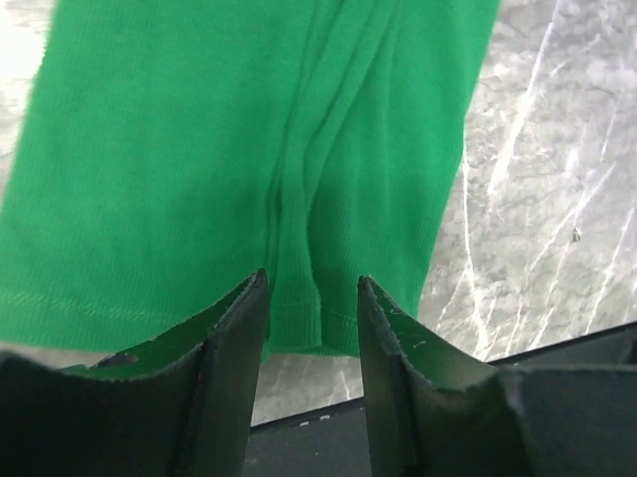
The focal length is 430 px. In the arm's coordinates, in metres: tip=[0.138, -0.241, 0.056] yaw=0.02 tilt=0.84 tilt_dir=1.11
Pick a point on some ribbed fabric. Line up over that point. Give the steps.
Ribbed fabric: at (232, 121)
Where the gripper would land: (277, 263)
Gap right in the picture ~ -0.016 m
Gap up in the picture ~ 0.058 m
Picture right, in the arm's axes = (cos(yaw), sin(yaw)) = (cos(0.02), sin(0.02)) = (1.000, 0.020)
Picture up, in the arm's axes = (-sin(yaw), cos(yaw)) = (-0.020, 1.000)
Move = gap right * picture right + gap up * picture up = -0.016 * (1.000, 0.020) + 0.058 * (-0.020, 1.000) = (-0.017, 0.058) m
Target = tip + move = (0.138, -0.241) + (-0.017, 0.058) = (0.121, -0.183) m
Length of the move = sqrt((-0.017)**2 + 0.058**2) = 0.060 m
Already lined up (within 0.02 m)? 0.060 >= 0.02, so no
